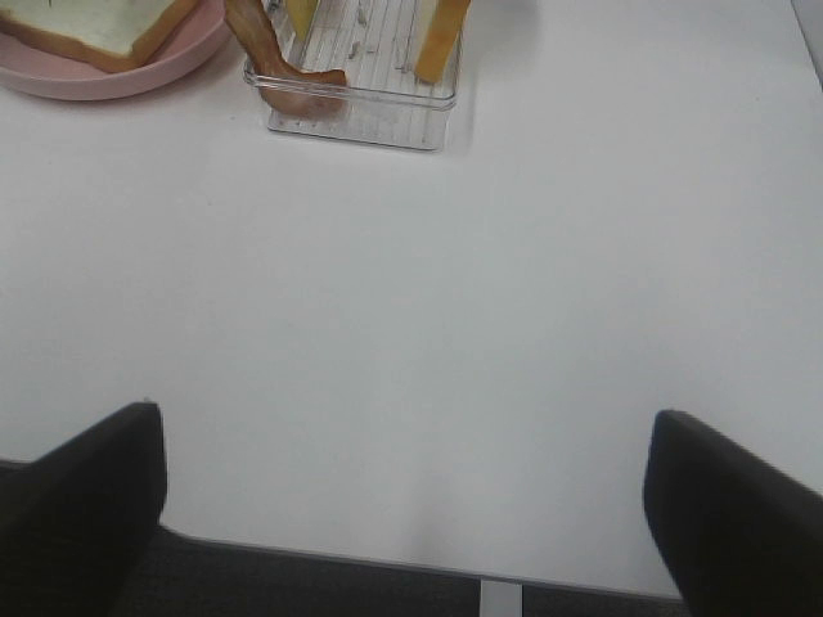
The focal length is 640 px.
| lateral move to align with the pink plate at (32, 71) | left 25 centimeters |
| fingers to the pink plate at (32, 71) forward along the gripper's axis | 36 centimeters |
